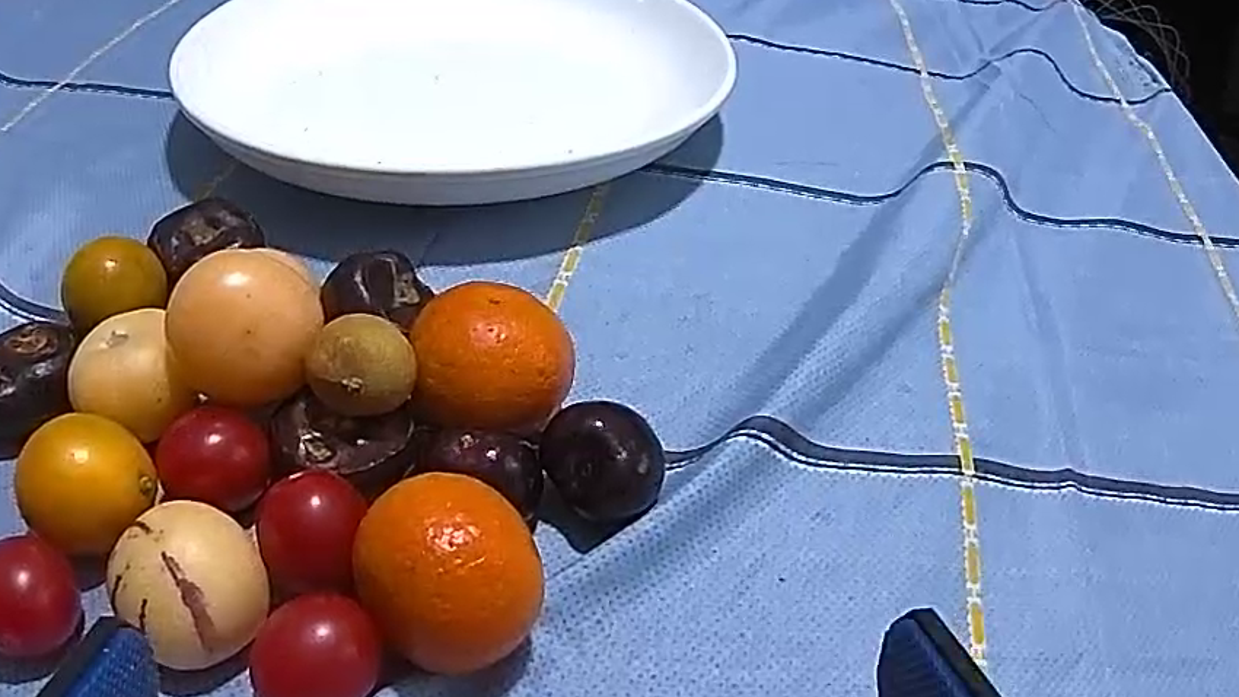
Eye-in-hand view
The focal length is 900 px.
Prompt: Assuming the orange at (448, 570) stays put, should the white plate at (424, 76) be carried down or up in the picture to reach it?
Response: down

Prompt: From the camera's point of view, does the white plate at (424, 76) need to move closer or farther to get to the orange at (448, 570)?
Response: closer

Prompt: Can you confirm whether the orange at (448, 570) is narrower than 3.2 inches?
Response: yes

